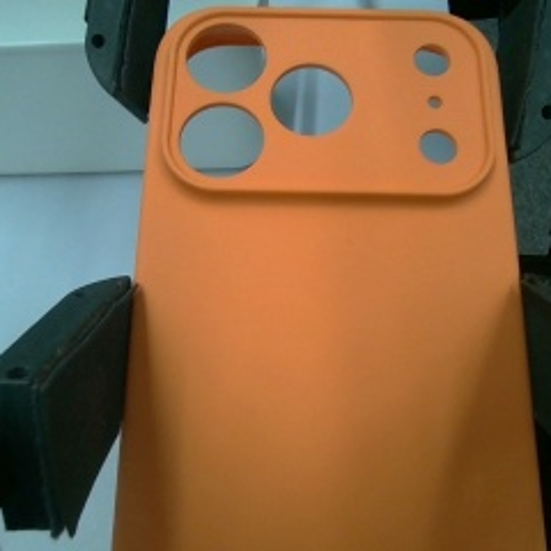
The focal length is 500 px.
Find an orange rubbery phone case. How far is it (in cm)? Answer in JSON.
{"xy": [329, 432], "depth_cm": 7.9}
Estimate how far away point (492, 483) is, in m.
0.077
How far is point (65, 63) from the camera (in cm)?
23.5
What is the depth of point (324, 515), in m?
0.076
